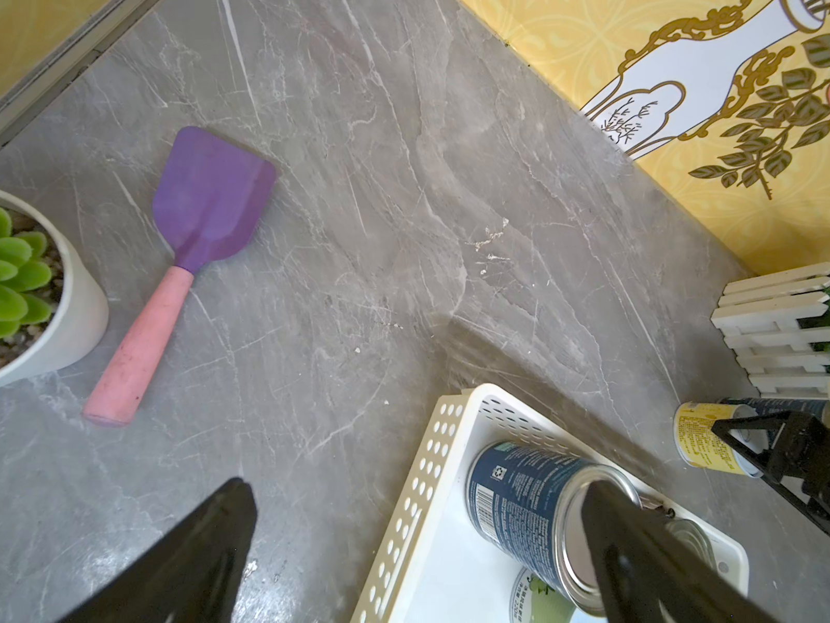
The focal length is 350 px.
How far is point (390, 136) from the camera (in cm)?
36.1
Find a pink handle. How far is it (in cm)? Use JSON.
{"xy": [111, 405], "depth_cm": 20.7}
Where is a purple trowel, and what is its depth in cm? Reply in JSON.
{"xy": [215, 187], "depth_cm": 27.3}
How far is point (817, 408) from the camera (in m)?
0.400
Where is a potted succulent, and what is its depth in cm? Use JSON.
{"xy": [11, 312], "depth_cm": 14.5}
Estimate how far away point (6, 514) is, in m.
0.206
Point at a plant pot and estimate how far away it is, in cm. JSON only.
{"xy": [76, 327], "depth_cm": 18.6}
